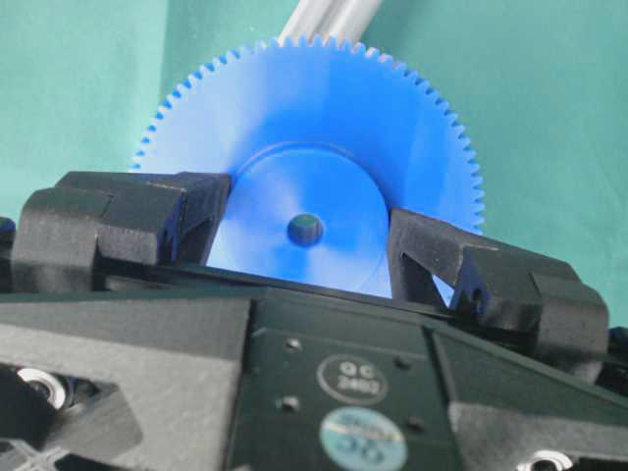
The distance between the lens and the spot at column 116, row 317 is 9.3 centimetres.
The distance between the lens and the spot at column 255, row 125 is 17.8 centimetres.
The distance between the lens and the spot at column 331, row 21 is 25.1 centimetres.
